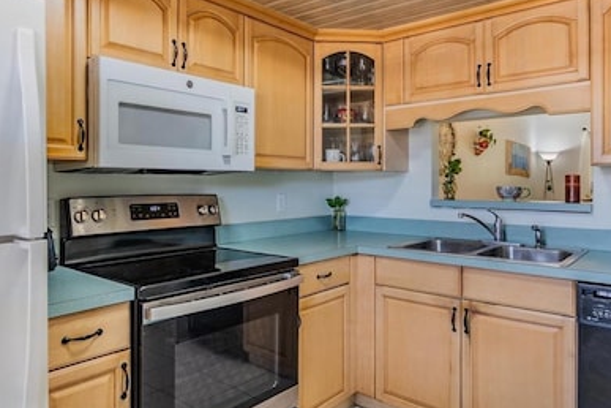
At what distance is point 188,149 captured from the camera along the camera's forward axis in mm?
2008

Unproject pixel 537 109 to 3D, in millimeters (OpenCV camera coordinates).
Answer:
(1173, -475, 2390)

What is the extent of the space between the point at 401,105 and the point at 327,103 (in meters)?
0.44

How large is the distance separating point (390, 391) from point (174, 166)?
62.5 inches

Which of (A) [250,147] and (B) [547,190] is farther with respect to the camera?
(B) [547,190]

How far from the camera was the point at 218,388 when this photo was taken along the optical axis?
5.96 ft

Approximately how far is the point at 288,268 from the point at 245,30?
1.21 meters

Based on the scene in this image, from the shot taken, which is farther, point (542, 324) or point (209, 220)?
point (209, 220)

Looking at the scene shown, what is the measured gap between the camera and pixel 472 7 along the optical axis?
244 centimetres

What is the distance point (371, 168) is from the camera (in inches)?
113

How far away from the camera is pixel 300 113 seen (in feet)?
8.86

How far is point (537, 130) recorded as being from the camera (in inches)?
106

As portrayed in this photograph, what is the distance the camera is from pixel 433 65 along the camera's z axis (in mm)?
2641

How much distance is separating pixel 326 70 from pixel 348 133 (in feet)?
1.31

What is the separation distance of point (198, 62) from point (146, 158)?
0.57 m

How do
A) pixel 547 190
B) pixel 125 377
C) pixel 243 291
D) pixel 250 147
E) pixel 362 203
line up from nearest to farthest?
1. pixel 125 377
2. pixel 243 291
3. pixel 250 147
4. pixel 547 190
5. pixel 362 203

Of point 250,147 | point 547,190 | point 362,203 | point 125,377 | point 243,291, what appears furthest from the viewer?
point 362,203

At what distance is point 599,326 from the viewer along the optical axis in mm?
1831

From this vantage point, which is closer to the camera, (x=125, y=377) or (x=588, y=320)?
(x=125, y=377)

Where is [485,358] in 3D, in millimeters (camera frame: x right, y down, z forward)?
(815, 697, 2153)

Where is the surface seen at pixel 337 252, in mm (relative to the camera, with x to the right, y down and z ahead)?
(161, 245, 2431)

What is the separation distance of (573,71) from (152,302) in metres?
2.08

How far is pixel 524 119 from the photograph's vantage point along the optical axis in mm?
2750
